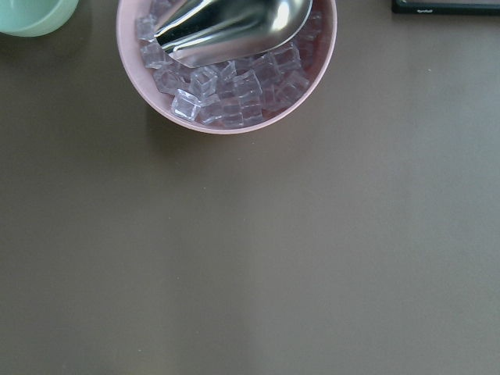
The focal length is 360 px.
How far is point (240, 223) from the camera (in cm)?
42.2
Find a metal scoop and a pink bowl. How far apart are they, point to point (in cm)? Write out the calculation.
Metal scoop: pixel (205, 31), depth ≈ 34.2 cm
Pink bowl: pixel (153, 98), depth ≈ 35.6 cm
Gap across the image ≈ 8.0 cm
Depth gap = 35.6 - 34.2 = 1.4 cm
Total distance = √(gap across the image² + depth gap²) = √(8.0² + 1.4²) = 8.1 cm
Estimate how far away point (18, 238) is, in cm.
43.9
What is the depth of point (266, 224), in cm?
42.1
